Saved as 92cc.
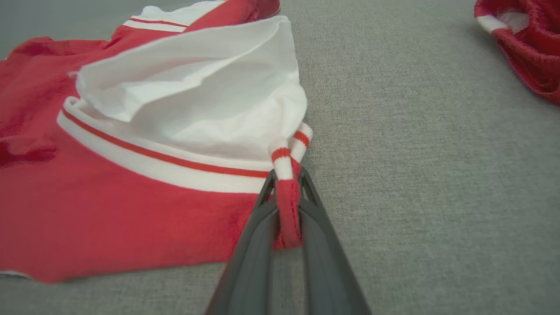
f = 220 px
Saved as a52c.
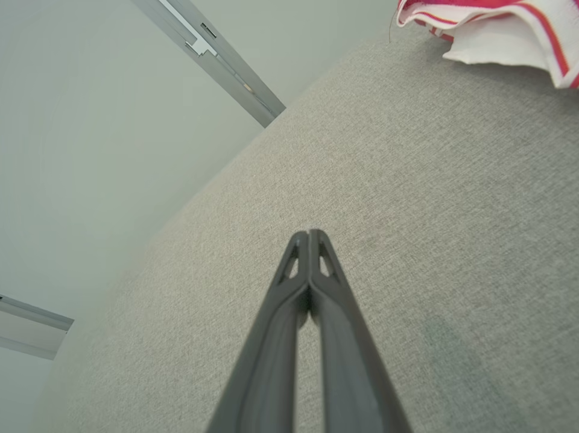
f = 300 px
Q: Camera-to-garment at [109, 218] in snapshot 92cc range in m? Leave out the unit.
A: 0.107
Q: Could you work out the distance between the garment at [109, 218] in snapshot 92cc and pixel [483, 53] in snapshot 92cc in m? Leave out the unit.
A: 0.275
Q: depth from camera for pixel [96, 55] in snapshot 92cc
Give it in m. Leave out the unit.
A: 0.188
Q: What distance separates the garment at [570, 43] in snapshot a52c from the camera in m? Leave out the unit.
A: 0.135
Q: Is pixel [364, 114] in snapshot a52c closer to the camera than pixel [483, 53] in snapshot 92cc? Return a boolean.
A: False
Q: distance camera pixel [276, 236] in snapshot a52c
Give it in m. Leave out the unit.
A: 0.252
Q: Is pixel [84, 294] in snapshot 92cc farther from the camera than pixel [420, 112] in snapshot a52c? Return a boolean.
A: False
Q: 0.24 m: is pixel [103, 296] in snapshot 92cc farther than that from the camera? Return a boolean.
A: False
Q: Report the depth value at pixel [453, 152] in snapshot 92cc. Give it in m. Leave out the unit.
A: 0.117
